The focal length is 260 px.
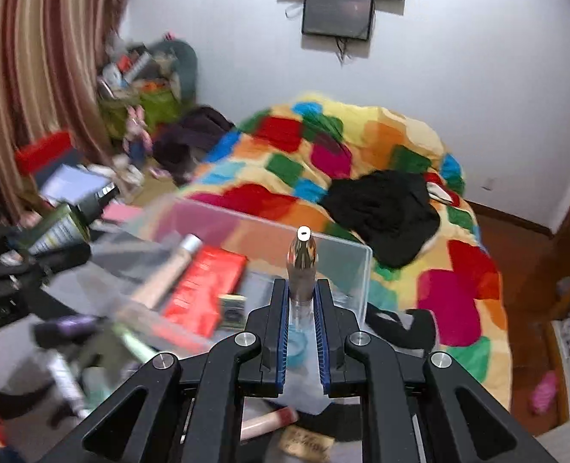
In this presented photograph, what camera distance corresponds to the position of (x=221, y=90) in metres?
1.65

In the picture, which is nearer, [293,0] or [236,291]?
[236,291]

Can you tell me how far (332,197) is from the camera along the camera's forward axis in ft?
2.10

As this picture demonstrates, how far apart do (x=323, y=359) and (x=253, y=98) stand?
184.1 centimetres

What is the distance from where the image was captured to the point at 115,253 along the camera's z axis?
0.24m

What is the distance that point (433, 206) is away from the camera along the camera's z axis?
63.9cm

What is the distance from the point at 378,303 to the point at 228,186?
0.41 metres

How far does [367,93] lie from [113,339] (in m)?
1.68

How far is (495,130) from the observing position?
4.023 feet

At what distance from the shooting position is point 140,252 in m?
0.28

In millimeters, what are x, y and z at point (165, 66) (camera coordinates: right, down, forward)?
(-842, -1127, 1424)

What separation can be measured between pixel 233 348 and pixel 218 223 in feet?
0.81

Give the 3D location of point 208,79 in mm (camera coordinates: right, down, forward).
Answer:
(-562, -1082, 1619)

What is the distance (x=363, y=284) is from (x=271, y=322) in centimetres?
15.1

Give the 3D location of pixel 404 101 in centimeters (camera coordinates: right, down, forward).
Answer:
(73.0, -79.9, 136.7)

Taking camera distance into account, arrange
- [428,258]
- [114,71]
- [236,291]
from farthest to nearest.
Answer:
1. [114,71]
2. [428,258]
3. [236,291]

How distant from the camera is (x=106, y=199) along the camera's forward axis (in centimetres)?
16.5

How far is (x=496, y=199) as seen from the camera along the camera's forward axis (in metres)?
1.51

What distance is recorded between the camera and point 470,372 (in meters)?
0.32

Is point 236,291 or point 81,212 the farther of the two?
point 236,291

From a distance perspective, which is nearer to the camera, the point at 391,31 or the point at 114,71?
the point at 391,31

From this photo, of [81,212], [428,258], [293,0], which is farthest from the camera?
[293,0]

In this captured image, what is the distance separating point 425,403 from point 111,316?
284 mm
